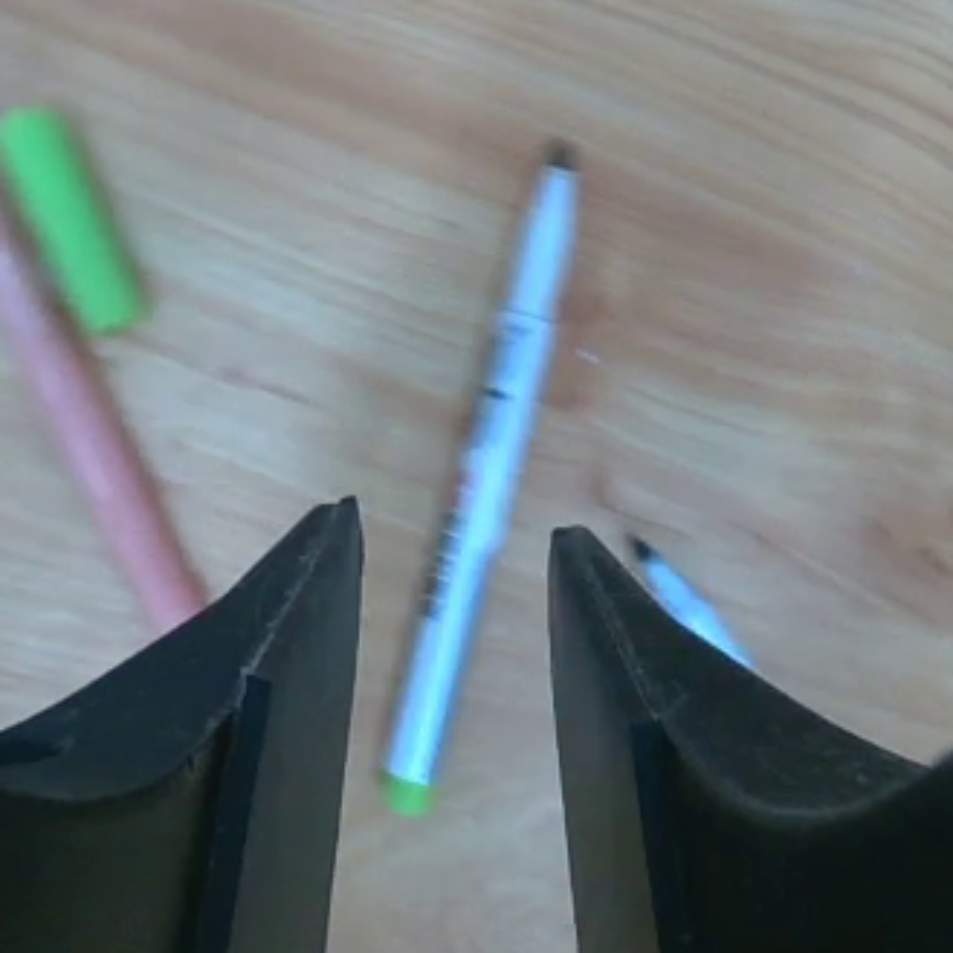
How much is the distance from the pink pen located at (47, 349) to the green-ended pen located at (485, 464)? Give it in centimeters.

approximately 8.5 centimeters

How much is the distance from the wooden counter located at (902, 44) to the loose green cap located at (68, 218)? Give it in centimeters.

approximately 16.8 centimeters

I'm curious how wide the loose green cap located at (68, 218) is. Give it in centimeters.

approximately 1.5 centimeters

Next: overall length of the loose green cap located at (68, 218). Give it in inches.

approximately 1.7 inches

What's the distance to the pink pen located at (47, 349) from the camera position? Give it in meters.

approximately 0.211 meters

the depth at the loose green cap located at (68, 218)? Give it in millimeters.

approximately 206 millimeters

